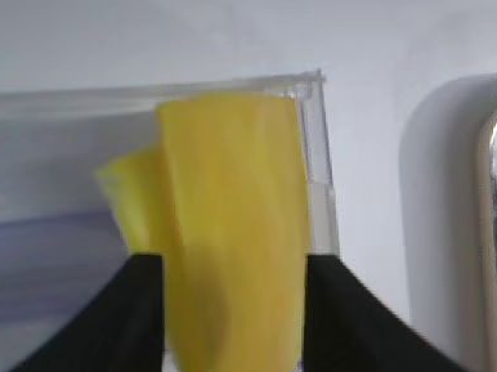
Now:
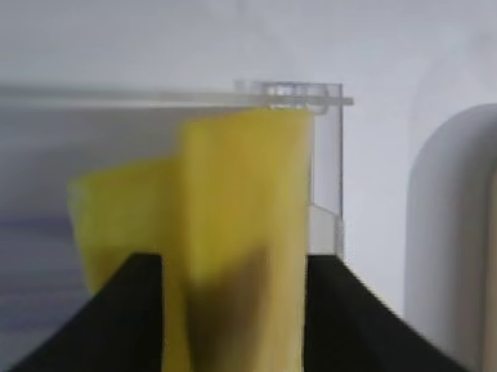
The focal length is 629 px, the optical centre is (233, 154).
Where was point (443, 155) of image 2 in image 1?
[426, 127]
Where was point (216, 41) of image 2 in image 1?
[208, 44]
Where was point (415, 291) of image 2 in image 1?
[414, 256]
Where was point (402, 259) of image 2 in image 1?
[399, 227]
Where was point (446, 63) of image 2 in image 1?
[419, 44]
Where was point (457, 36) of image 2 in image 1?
[427, 18]
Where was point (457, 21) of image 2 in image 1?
[425, 4]
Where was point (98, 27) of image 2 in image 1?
[103, 42]
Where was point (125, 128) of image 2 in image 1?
[134, 128]
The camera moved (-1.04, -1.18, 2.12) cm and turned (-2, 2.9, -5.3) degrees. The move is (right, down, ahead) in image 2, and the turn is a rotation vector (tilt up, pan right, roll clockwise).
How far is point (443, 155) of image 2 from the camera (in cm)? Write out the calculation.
Match in image 1: (426, 127)
Lens distortion: small
Corrected for the turn = (426, 127) rotated by (2, -2.9, 5.3) degrees = (395, 122)
Shift in x = 395 − 443 = -48 px
Pixels from centre = 395 − 233 = 162 px
Depth = (focal length × move right − pixels from centre × move ahead) ÷ shift = (629 × (-1.04) − 162 × 2.12) ÷ (-48) = (-654.16 − 343.44) ÷ (-48) = -997.6 ÷ (-48) = 20.8 cm
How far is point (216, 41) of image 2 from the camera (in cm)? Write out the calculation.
Match in image 1: (208, 44)
Lens distortion: small
Corrected for the turn = (208, 44) rotated by (2, -2.9, 5.3) degrees = (187, 18)
Shift in x = 187 − 216 = -29 px
Pixels from centre = 187 − 233 = -46 px
Depth = (focal length × move right − pixels from centre × move ahead) ÷ shift = (629 × (-1.04) − (-46) × 2.12) ÷ (-29) = (-654.16 − (-97.52)) ÷ (-29) = -556.64 ÷ (-29) = 19.2 cm
